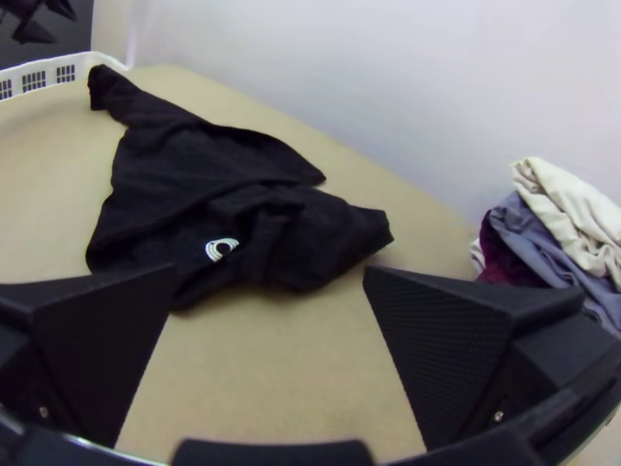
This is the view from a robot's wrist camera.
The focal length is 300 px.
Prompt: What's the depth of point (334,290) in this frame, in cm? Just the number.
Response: 28.5

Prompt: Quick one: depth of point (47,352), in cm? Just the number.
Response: 3.7

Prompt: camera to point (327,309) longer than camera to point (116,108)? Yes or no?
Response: no

